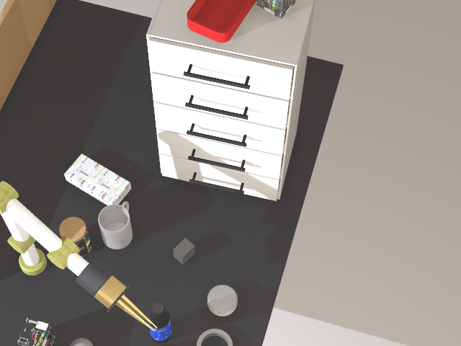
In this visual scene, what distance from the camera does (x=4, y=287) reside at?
257.6cm

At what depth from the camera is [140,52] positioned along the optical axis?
3001mm

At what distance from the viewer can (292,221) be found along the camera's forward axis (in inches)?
106.11

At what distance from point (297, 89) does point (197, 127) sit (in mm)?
295

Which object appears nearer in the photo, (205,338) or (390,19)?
(205,338)

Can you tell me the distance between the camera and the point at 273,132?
240.0cm

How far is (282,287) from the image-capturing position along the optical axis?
355.6cm

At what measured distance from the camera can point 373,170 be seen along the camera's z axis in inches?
150.77

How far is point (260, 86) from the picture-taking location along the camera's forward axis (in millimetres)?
2238

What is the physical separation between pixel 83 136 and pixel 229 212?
20.89 inches

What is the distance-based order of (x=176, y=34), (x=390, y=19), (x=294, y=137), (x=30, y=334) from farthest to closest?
(x=390, y=19) → (x=294, y=137) → (x=30, y=334) → (x=176, y=34)

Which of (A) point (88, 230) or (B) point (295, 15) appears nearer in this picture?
(B) point (295, 15)

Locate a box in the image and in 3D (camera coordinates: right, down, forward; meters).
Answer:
[97, 181], at (-0.399, 0.025, 2.709)

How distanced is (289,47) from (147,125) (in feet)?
2.657

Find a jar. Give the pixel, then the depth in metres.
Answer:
(76,233), 2.536 metres

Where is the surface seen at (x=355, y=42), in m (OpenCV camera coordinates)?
(0.578, -0.601, 4.169)

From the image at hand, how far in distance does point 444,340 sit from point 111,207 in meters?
1.546

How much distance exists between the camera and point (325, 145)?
3889 millimetres

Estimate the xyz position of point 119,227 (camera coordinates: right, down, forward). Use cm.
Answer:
(-33.0, 16.1, 267.3)
